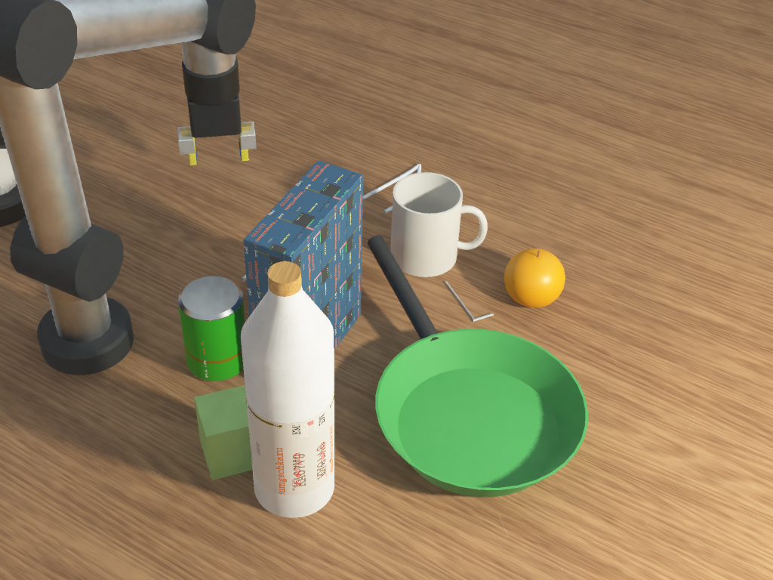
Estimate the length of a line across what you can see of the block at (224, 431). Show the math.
Physical size: about 9.4 cm
Edges: (219, 391), (231, 475)
Size in the image = sqrt((231 - 219)^2 + (475 - 391)^2) = 85 px
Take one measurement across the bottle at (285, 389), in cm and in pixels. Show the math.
Physical size: about 8.5 cm
Edges: (245, 390), (333, 389)
Size in the image = sqrt((333 - 245)^2 + (390 - 389)^2) = 88 px
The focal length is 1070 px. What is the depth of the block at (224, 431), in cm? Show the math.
Depth = focal length * physical size / size in the image = 1070 * 9.4 / 85 = 118.3 cm
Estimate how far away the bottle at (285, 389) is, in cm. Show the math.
Depth = focal length * physical size / size in the image = 1070 * 8.5 / 88 = 103.4 cm
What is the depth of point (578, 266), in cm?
144.9
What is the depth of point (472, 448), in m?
1.206
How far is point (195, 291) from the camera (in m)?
1.230
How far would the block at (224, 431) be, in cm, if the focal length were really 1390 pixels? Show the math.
Depth = focal length * physical size / size in the image = 1390 * 9.4 / 85 = 153.7 cm
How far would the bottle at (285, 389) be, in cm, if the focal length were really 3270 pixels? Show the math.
Depth = focal length * physical size / size in the image = 3270 * 8.5 / 88 = 315.9 cm
